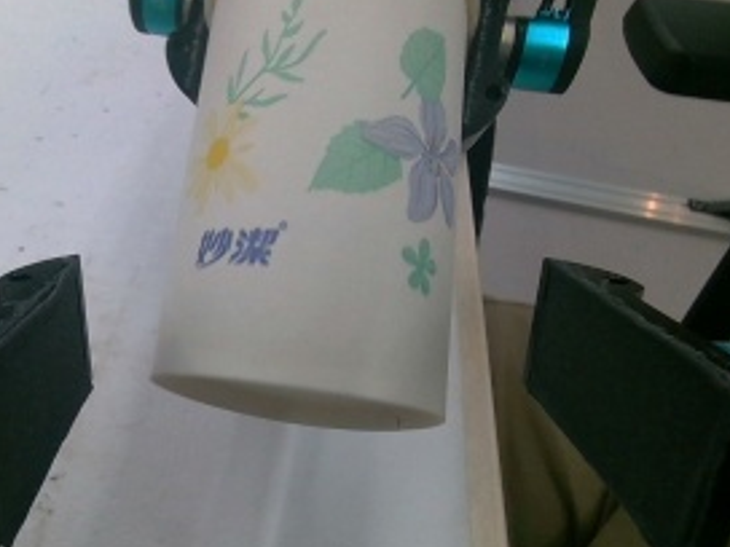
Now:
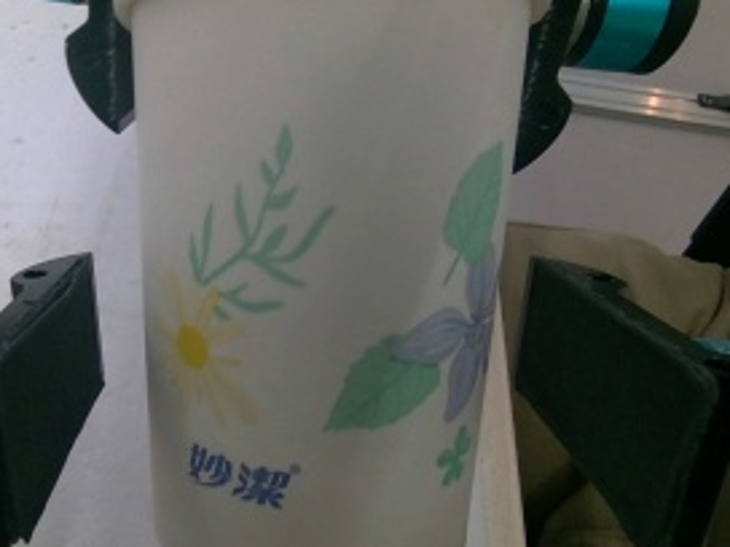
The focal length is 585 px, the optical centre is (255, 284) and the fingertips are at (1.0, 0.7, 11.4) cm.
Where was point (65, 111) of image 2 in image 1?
[103, 180]
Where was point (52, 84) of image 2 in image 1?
[92, 157]
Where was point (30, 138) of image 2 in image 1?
[70, 202]
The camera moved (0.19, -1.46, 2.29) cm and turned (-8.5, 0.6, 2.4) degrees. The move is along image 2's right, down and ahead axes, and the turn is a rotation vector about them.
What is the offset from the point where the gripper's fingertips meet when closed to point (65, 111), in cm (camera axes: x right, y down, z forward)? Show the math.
Match in image 1: (103, 180)
Lens distortion: small
With the camera's turn undone = (103, 180) rotated by (8.5, -0.6, -2.4) degrees = (84, 94)
Parallax in x = 84 - 65 = 19 px
Pixels from centre = 84 - 255 = -171 px
Depth = (focal length × move right - pixels from centre × move ahead) / parallax = (585 × 0.19 - (-171) × 2.29) / 19 = (111.15 - (-391.59)) / 19 = 502.74 / 19 = 26.5 cm
Right of the camera = (x - centre x) × depth / focal length = (65 - 255) × 26.5 / 585 = -8.6 cm
Down from the camera = (y - centre y) × depth / focal length = (111 - 284) × 26.5 / 585 = -7.8 cm
From the fingertips = (right, down, depth) - fingertips = (-8.6, -7.8, 26.5) - (1.0, 0.7, 11.4) = (-9.6, -8.5, 15.1) cm
Would closing now pinch that exact spot? no
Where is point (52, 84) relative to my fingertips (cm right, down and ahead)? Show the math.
Match in image 1: (92, 157)
Lens distortion: small
With the camera's turn undone = (92, 157) rotated by (8.5, -0.6, -2.4) degrees = (71, 69)
Parallax in x = 71 - 52 = 19 px
Pixels from centre = 71 - 255 = -184 px
Depth = (focal length × move right - pixels from centre × move ahead) / parallax = (585 × 0.19 - (-184) × 2.29) / 19 = (111.15 - (-421.36)) / 19 = 532.51 / 19 = 28.0 cm
Right of the camera = (x - centre x) × depth / focal length = (52 - 255) × 28.0 / 585 = -9.7 cm
Down from the camera = (y - centre y) × depth / focal length = (84 - 284) × 28.0 / 585 = -9.6 cm
From the fingertips = (right, down, depth) - fingertips = (-9.7, -9.6, 28.0) - (1.0, 0.7, 11.4) = (-10.7, -10.3, 16.6) cm
Would closing now pinch that exact spot? no
